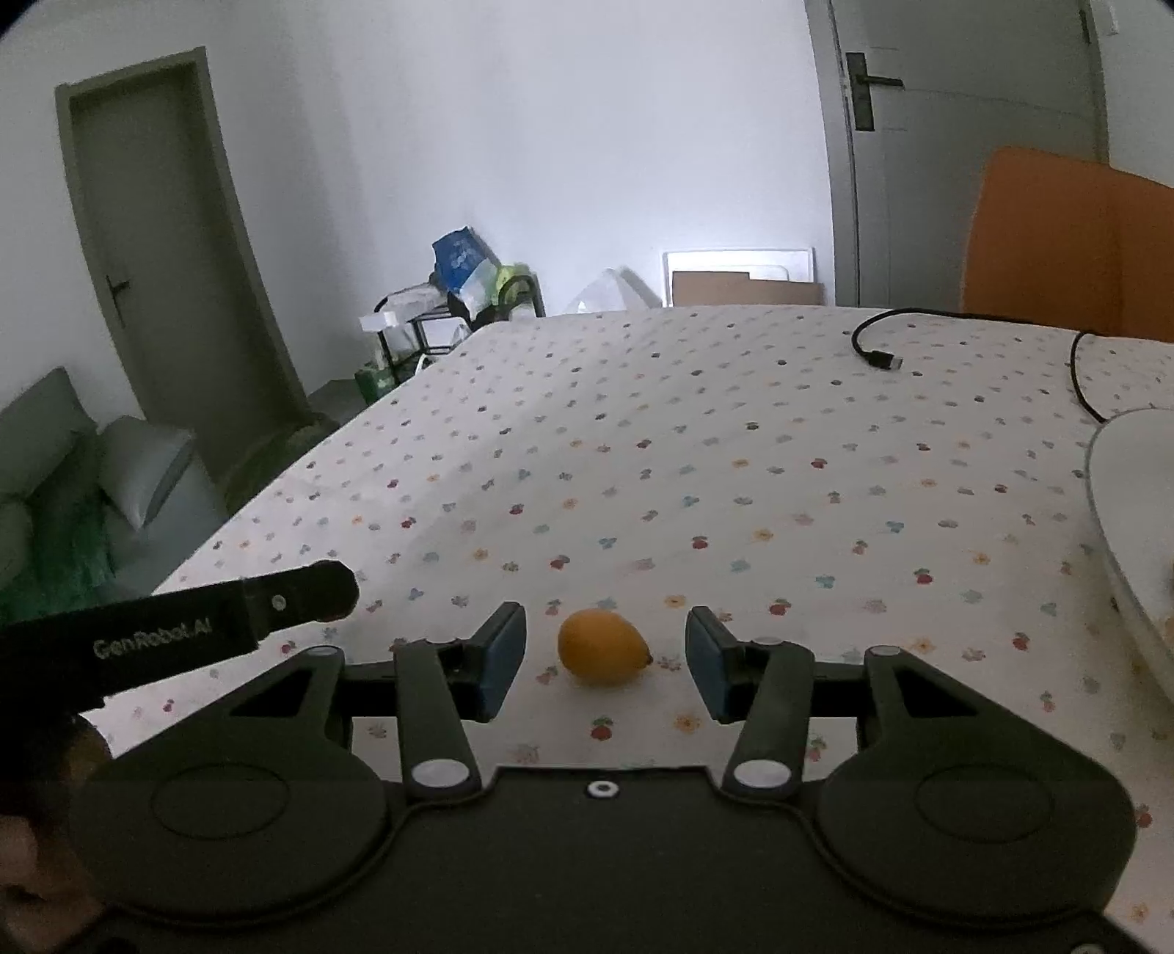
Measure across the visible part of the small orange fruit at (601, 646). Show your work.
Actual size ≈ 2.3 cm
Edge pixels: (574, 674), (627, 621)
Size in the image = √((627 − 574)² + (674 − 621)²) = 75 px
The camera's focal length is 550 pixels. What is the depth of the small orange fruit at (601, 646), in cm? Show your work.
Depth = focal length × actual size / size in the image = 550 × 2.3 / 75 = 16.9 cm
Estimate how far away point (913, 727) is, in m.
0.060
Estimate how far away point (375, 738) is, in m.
0.158
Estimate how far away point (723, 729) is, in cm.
14.5
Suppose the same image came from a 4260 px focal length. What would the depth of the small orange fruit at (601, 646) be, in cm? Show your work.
Depth = focal length × actual size / size in the image = 4260 × 2.3 / 75 = 130.6 cm
